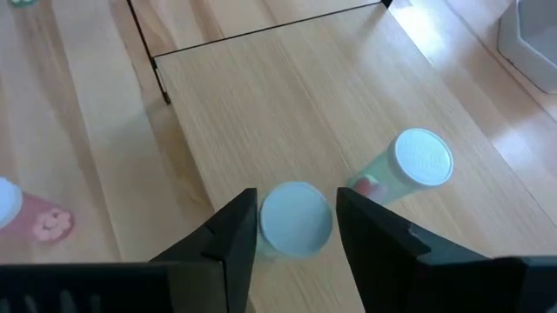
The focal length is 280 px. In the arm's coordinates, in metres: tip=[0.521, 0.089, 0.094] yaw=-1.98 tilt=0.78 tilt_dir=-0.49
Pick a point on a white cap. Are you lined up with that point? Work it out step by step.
White cap: at (296, 216)
Where the gripper would land, going straight down: (304, 202)
Offset right in the image ≈ -0.004 m
Offset up in the image ≈ -0.007 m
Image right, in the arm's axes = (cos(yaw), sin(yaw)) = (cos(-1.98), sin(-1.98)) = (-0.398, -0.917)
Image up, in the arm's axes = (-sin(yaw), cos(yaw)) = (0.917, -0.398)
Move = offset right * image right + offset up * image up = -0.004 * (-0.398, -0.917) + (-0.007) * (0.917, -0.398) = (-0.005, 0.006) m
New position = tip + move = (0.521, 0.089) + (-0.005, 0.006) = (0.516, 0.095) m
Length of the move = sqrt((-0.005)^2 + 0.006^2) = 0.008 m
Lined up (within 0.02 m)? 0.008 < 0.02, so yes
